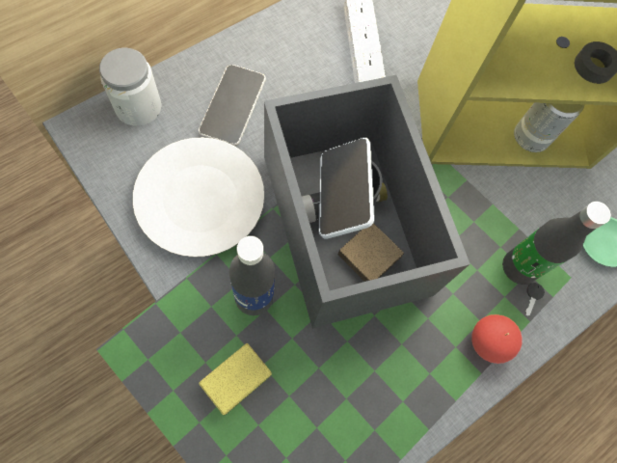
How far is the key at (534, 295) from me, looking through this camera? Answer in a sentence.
The key at (534, 295) sits 898 millimeters from the camera.
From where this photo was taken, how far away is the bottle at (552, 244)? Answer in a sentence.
The depth at the bottle at (552, 244) is 771 millimeters.
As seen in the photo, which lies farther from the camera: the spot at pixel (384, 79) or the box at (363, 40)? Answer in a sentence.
Out of the spot at pixel (384, 79) and the box at (363, 40), the one further from the camera is the box at (363, 40).
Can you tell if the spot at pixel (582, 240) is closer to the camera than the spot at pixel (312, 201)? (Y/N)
Y
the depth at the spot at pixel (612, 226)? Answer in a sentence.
The spot at pixel (612, 226) appears at a camera distance of 944 millimeters.
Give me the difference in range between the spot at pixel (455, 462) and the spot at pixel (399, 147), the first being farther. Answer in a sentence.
The spot at pixel (455, 462) is more remote from the camera than the spot at pixel (399, 147) by 525 millimeters.
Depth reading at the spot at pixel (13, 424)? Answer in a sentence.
The spot at pixel (13, 424) appears at a camera distance of 1333 millimeters.
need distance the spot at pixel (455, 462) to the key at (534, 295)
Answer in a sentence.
The straight-line distance between the spot at pixel (455, 462) and the key at (534, 295) is 663 millimeters.
